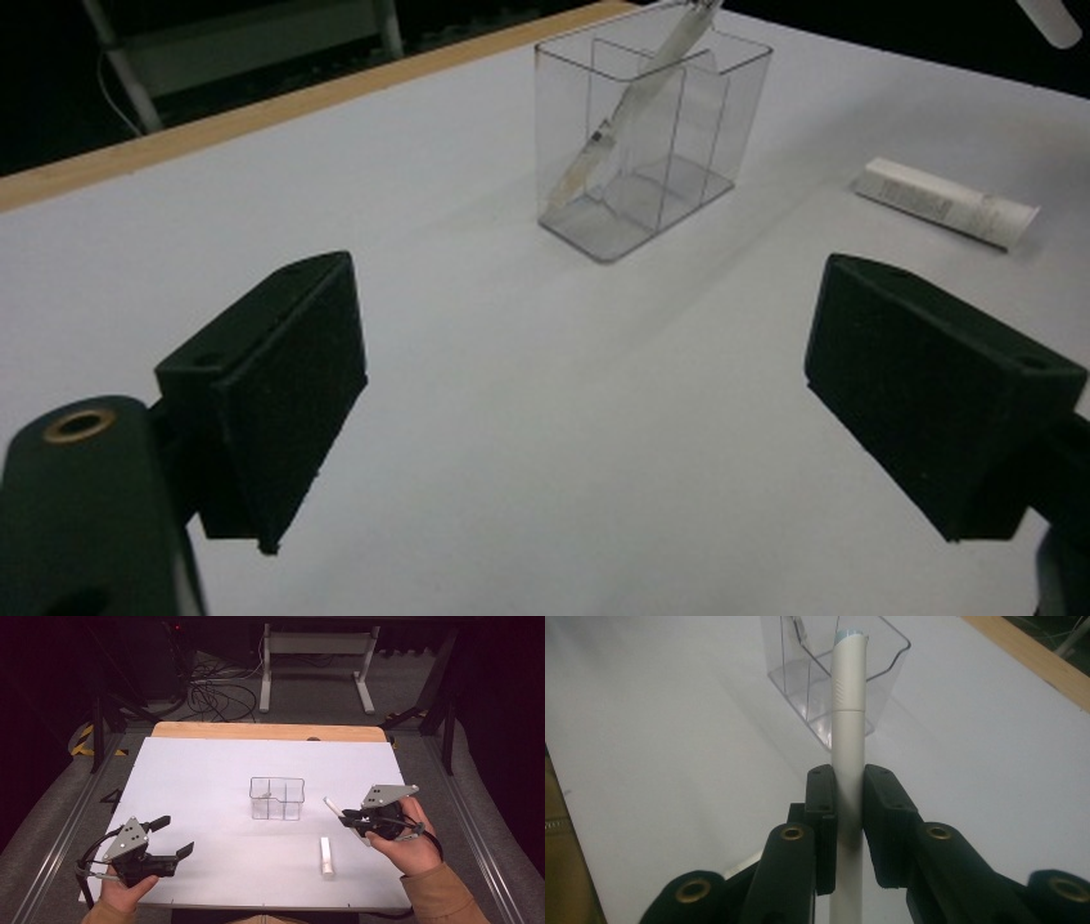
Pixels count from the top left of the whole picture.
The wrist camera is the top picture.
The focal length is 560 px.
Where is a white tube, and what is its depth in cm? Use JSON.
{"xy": [944, 201], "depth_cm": 32.2}
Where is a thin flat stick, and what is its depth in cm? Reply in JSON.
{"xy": [618, 122], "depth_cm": 25.7}
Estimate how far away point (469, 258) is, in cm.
31.4
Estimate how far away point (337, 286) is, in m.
0.09
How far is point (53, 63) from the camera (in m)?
1.37
